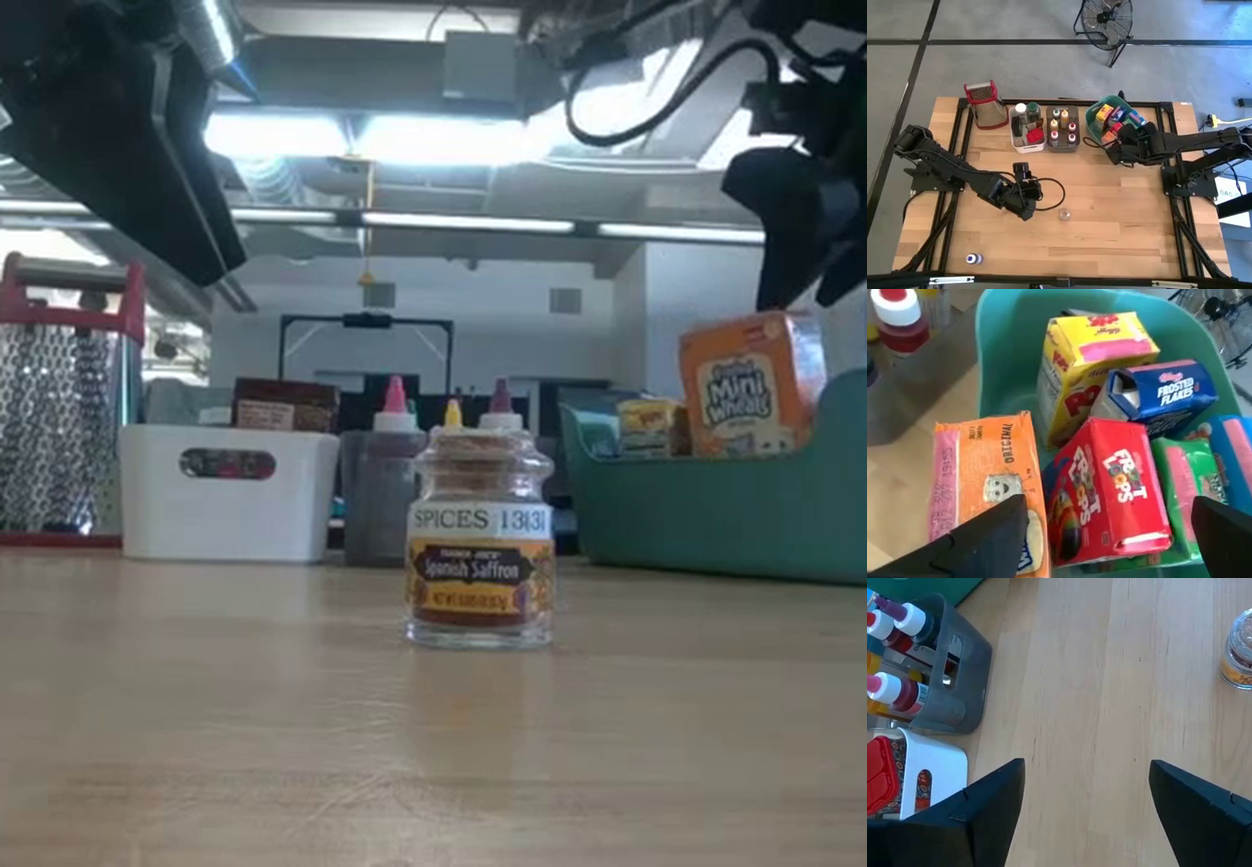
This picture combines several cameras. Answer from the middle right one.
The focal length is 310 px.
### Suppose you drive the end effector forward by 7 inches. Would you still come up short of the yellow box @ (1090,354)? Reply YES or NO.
NO

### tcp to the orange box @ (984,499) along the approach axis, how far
approximately 1.0 inches

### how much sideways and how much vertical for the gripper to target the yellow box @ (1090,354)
left 0.2 inches; up 1.9 inches

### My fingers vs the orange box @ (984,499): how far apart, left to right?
left 2.2 inches

